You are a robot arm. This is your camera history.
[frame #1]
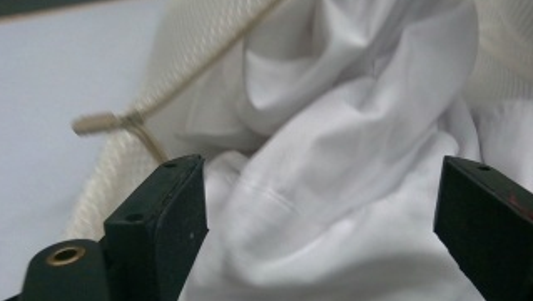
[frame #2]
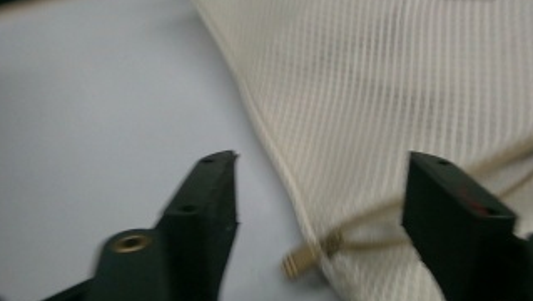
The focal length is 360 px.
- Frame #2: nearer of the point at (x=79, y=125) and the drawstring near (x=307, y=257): drawstring near (x=307, y=257)
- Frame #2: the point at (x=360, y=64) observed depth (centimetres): 23
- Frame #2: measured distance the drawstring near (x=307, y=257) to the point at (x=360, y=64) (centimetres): 13
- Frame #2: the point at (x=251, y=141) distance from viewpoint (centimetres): 21
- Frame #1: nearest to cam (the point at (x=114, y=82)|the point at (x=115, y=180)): point at (x=115, y=180)
